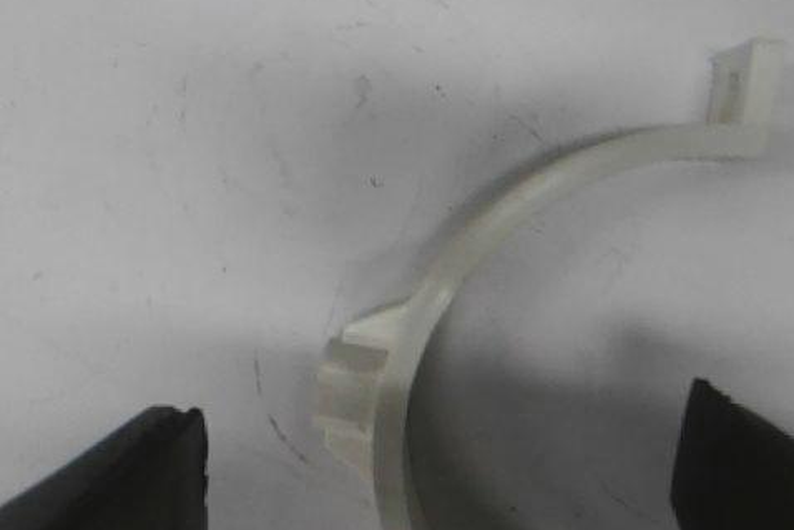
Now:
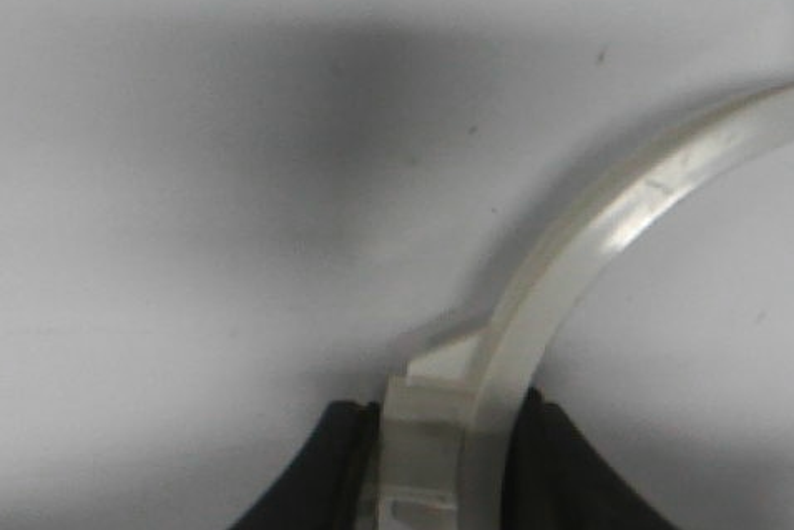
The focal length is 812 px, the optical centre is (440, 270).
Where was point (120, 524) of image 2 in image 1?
out of view
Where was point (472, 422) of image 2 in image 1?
moved
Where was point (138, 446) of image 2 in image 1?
out of view
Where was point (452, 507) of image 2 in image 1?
moved
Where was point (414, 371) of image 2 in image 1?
moved
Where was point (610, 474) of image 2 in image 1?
on the gripper
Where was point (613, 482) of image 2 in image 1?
on the gripper
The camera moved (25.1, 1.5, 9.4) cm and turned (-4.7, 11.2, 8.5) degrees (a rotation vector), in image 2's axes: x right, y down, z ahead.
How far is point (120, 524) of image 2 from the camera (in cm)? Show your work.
Match in image 1: out of view, so can't triangulate
Estimated depth ~ 12.5 cm
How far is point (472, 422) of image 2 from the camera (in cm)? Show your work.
Match in image 1: it moved, so can't triangulate
Estimated depth ~ 11.8 cm
